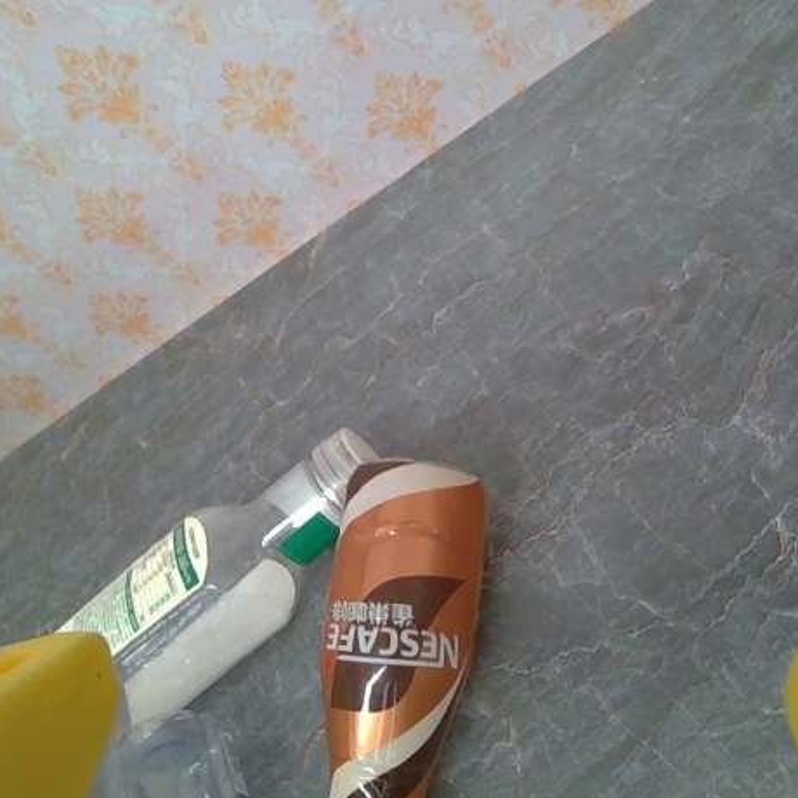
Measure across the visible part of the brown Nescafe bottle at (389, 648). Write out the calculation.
True span ≈ 5.4 cm
Edge pixels: (324, 639), (470, 661)
Span in pixels = sqrt((470 - 324)^2 + (661 - 639)^2) = 148 px
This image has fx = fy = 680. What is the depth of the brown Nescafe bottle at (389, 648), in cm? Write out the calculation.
Distance = focal length * true span / span in pixels = 680 * 5.4 / 148 = 24.8 cm
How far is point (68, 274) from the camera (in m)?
0.513
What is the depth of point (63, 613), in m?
0.455
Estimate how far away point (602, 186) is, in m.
0.364
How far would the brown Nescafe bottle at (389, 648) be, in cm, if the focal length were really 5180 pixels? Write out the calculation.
Distance = focal length * true span / span in pixels = 5180 * 5.4 / 148 = 189.0 cm
